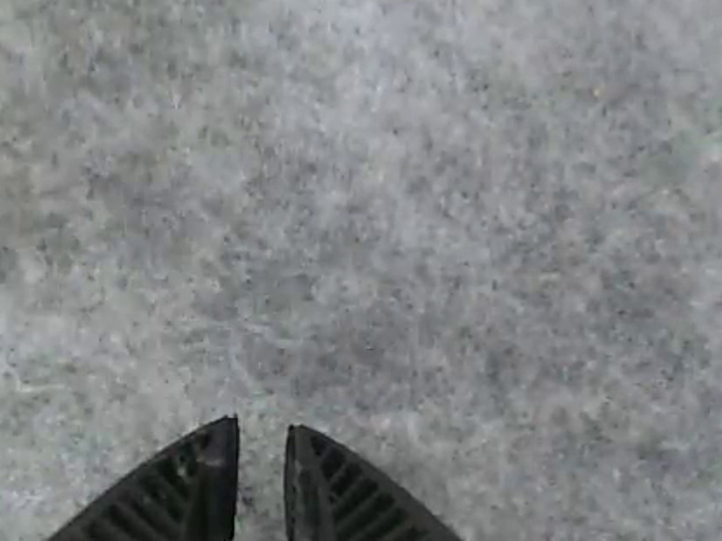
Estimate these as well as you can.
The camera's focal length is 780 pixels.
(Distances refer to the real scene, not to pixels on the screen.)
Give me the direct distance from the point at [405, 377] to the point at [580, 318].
3.7 centimeters.
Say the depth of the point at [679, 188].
16.2 centimeters.
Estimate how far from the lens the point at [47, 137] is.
13.4 centimeters.
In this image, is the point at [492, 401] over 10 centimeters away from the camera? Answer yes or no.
Yes.
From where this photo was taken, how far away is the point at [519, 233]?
15.3 centimeters.
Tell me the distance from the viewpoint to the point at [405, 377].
14.4 centimeters.
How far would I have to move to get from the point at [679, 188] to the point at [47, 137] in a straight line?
12.1 centimeters.
